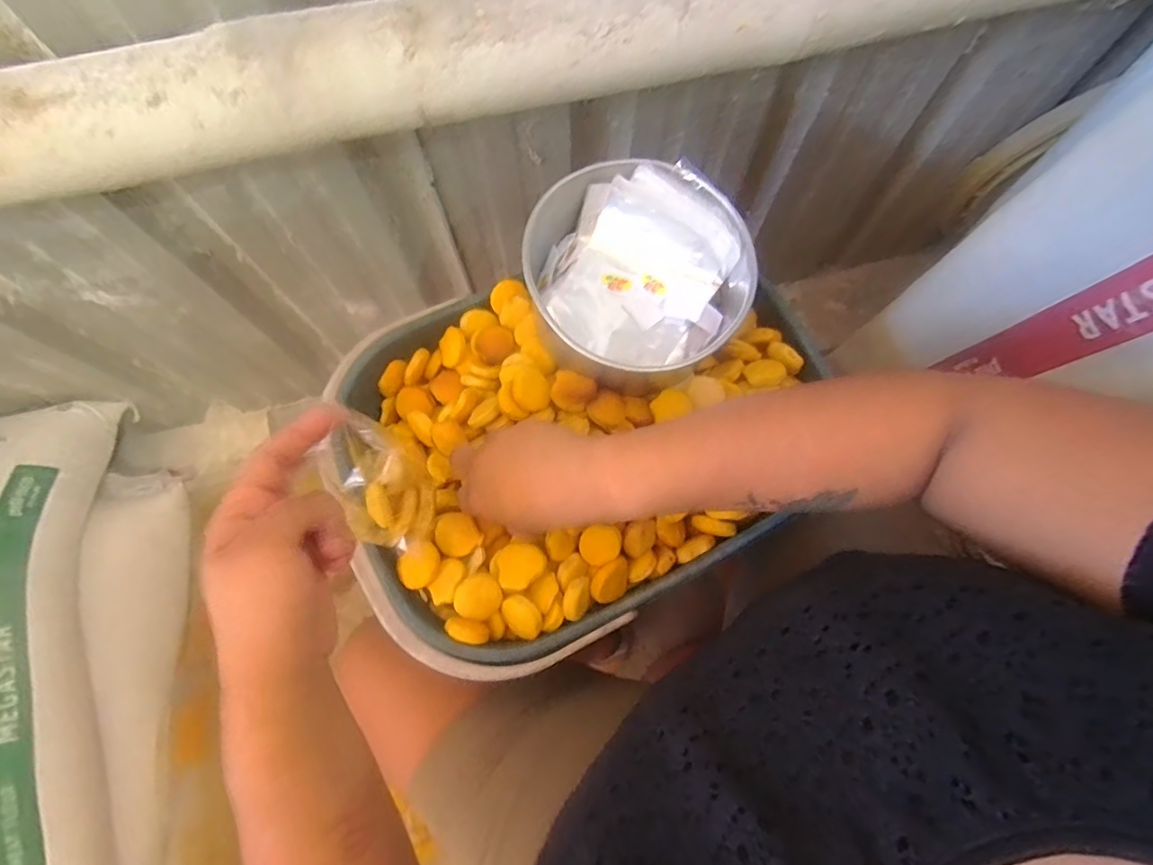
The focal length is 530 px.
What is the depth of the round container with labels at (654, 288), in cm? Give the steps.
Edges: (523, 274), (758, 274)
True span ~ 18.0 cm
Span in the image = 758 - 523 = 235 px
Distance from the camera = focal length * true span / span in the image = 530 * 18.0 / 235 = 40.6 cm
